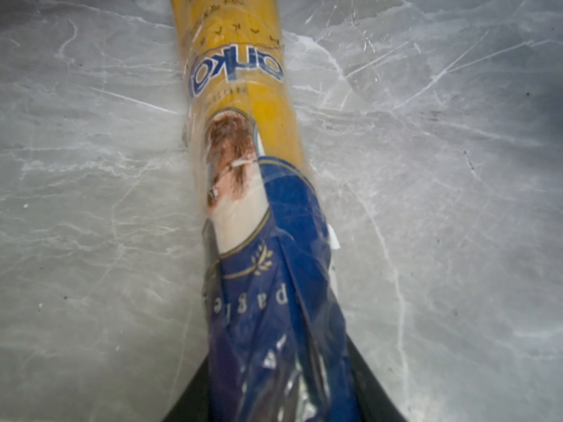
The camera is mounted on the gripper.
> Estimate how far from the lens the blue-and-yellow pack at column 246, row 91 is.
Around 3.9 inches
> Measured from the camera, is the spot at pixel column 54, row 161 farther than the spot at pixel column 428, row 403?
Yes
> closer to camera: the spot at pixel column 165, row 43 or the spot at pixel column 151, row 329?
The spot at pixel column 151, row 329
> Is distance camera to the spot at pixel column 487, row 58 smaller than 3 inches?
No
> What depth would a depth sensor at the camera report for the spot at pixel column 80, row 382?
Around 3.8 inches
